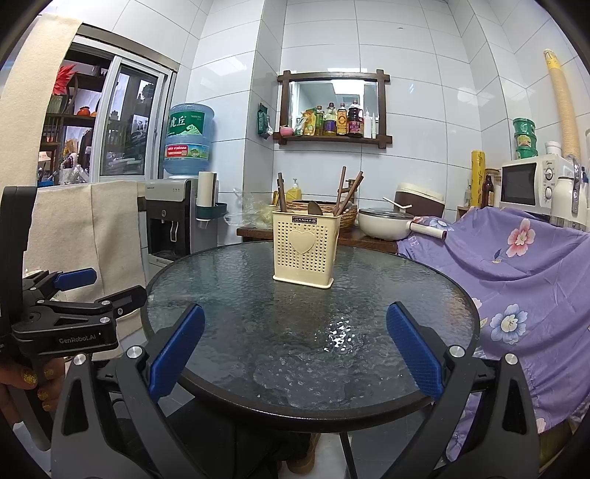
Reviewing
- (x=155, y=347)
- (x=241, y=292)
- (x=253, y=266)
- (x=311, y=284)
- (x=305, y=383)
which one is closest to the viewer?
(x=155, y=347)

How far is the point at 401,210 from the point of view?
40.79 inches

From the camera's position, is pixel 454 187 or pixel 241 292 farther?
pixel 454 187

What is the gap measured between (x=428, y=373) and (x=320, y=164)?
147.2cm

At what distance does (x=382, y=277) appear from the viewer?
55.9 cm

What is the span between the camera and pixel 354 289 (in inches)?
19.05

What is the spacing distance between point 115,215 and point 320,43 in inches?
69.91

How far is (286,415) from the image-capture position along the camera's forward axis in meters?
0.168

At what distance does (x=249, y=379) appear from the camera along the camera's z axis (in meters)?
0.218

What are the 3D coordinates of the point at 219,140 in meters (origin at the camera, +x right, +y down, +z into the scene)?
(-0.426, -0.557, 1.162)

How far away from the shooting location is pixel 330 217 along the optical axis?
444mm

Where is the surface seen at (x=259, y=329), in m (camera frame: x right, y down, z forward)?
(-0.053, 0.139, 0.324)

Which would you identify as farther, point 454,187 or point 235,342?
point 454,187

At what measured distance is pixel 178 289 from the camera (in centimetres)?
42.3

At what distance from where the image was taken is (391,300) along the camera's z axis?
1.398 feet

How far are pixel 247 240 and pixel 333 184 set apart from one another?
662 millimetres

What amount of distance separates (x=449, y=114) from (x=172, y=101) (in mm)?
1820
